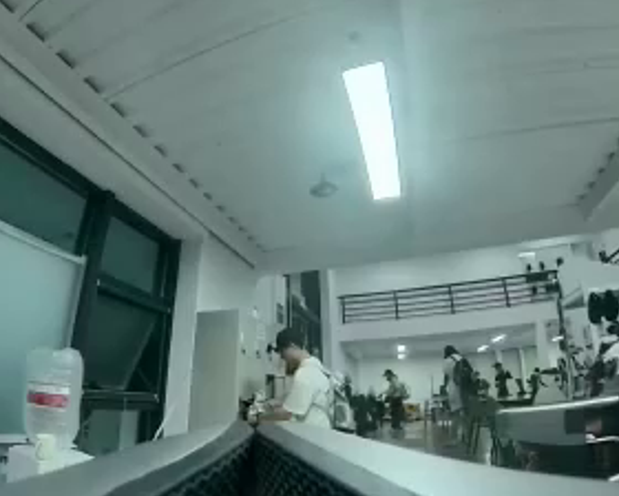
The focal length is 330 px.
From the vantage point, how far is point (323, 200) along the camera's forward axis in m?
3.072

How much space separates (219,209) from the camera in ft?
10.202

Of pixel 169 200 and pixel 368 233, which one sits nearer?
pixel 169 200

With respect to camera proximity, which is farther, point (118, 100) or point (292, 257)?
point (292, 257)

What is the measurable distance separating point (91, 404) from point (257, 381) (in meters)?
1.325

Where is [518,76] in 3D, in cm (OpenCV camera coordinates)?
(130.2, -103.7, 184.2)

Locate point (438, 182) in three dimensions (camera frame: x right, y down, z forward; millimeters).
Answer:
(1110, -556, 2843)

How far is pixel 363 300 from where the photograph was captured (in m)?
5.709

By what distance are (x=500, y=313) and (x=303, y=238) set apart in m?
3.974

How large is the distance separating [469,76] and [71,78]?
2.351 meters

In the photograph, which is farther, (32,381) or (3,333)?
(3,333)

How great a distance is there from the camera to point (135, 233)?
104.95 inches

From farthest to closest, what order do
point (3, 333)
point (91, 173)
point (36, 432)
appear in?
point (91, 173) > point (3, 333) > point (36, 432)

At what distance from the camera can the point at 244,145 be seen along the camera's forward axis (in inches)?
92.32

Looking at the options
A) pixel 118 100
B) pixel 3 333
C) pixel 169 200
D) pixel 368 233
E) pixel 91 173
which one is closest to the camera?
pixel 3 333

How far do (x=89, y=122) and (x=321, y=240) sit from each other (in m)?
2.635

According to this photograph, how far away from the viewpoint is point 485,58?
1.742m

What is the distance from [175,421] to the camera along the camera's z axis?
2.289 meters

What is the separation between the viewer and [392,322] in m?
5.433

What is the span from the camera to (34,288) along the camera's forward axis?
158.1 cm

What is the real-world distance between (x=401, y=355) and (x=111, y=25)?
5682 mm

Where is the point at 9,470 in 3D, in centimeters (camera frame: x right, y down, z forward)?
(-127.2, 98.8, 92.3)

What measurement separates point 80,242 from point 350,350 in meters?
4.642
